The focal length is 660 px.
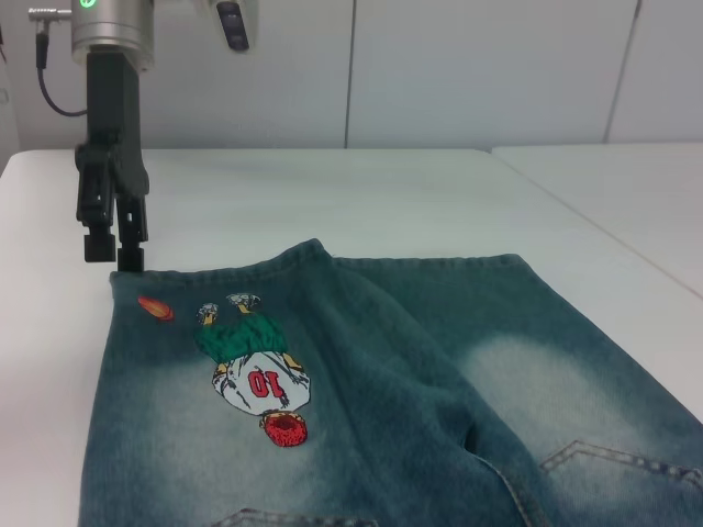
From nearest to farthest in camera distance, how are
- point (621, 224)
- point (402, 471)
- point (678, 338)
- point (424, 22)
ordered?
point (402, 471) < point (678, 338) < point (621, 224) < point (424, 22)

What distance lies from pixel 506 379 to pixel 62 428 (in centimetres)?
27.2

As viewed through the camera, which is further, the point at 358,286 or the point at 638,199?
the point at 638,199

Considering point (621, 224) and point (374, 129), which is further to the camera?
point (374, 129)

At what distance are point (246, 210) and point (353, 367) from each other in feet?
0.93

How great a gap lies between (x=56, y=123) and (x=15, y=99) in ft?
0.16

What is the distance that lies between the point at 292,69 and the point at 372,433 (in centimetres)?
55.4

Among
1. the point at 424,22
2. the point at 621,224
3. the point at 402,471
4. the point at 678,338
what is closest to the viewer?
the point at 402,471

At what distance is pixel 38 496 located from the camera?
0.33 metres

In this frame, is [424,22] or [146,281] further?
[424,22]

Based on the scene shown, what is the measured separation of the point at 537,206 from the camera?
28.70 inches

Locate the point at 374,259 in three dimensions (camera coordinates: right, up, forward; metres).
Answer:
(0.013, 0.005, 0.582)

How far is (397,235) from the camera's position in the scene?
636 mm

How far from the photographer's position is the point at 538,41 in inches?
34.62

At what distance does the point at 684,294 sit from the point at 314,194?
1.208ft

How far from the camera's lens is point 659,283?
23.07 inches

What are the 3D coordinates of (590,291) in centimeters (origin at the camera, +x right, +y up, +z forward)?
(19.5, -2.2, 56.3)

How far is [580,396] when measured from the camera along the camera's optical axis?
1.417ft

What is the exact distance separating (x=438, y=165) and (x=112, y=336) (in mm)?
501

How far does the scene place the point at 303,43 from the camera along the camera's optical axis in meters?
0.80

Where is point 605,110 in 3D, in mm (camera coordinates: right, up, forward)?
(351, 220, 953)

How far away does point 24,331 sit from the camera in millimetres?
452

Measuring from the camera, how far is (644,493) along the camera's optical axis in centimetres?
36.2
